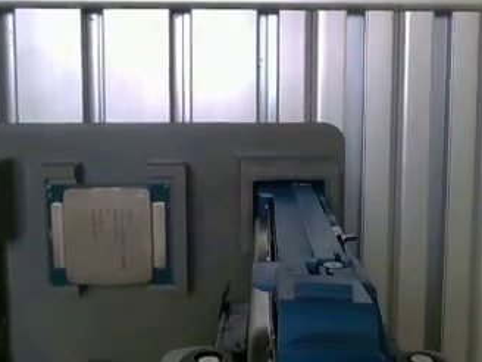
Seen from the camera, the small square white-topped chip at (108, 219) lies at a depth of 9.5 in.
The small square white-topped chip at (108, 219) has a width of 1.5 in.
